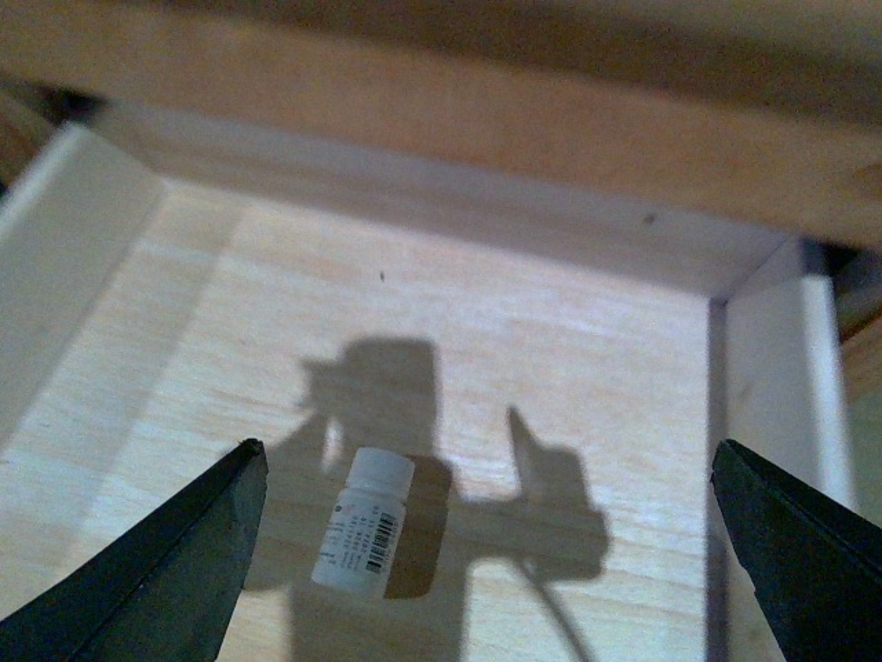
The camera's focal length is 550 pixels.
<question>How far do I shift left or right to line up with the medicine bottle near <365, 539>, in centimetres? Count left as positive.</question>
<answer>3.7</answer>
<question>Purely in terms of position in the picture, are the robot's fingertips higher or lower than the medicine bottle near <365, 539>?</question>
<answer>higher</answer>
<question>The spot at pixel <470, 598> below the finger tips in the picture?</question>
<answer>yes</answer>
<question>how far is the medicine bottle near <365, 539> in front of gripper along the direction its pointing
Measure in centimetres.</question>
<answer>6.8</answer>
